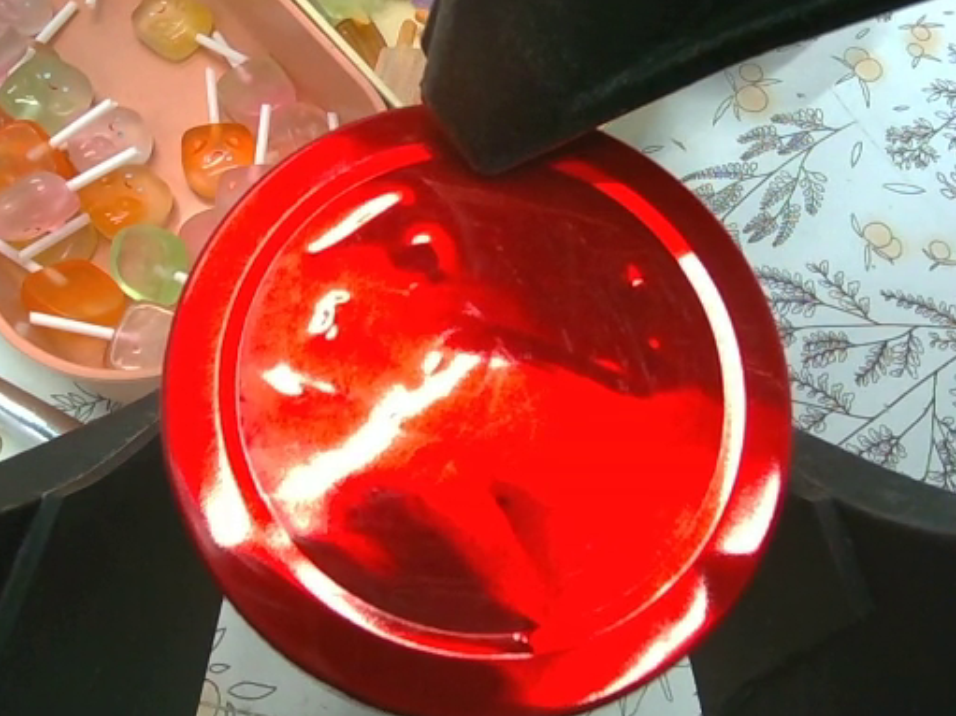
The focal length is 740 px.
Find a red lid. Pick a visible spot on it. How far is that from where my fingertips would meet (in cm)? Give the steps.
Where the fingertips would meet: pixel (448, 368), depth: about 14.9 cm
Red lid: pixel (479, 412), depth: about 7.1 cm
Ahead = object depth - fingertip depth = 7.1 - 14.9 = -7.8 cm
Right of the fingertips: about 0.4 cm
Down from the fingertips: about -0.5 cm
Total distance = sqrt(ahead^2 + right^2 + down^2) = sqrt((-7.8)^2 + 0.4^2 + (-0.5)^2) = 7.8 cm
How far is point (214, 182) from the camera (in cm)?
20.4
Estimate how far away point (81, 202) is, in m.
0.192
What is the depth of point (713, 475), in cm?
7.0
